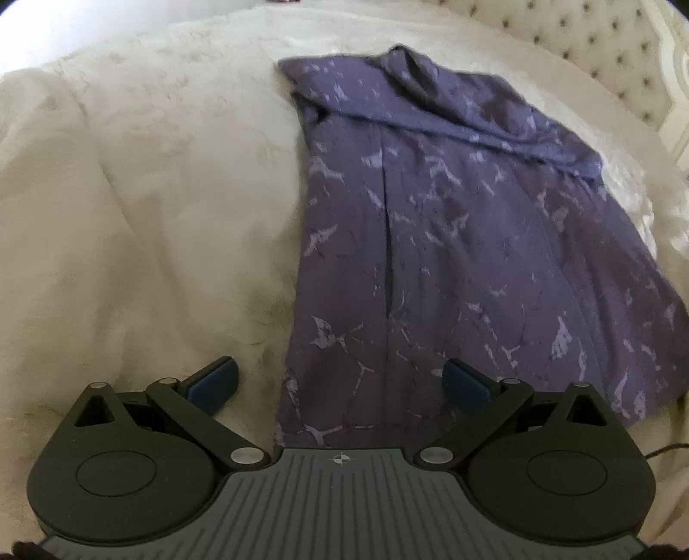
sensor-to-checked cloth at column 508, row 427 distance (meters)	no checked cloth in view
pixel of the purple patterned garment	column 452, row 241
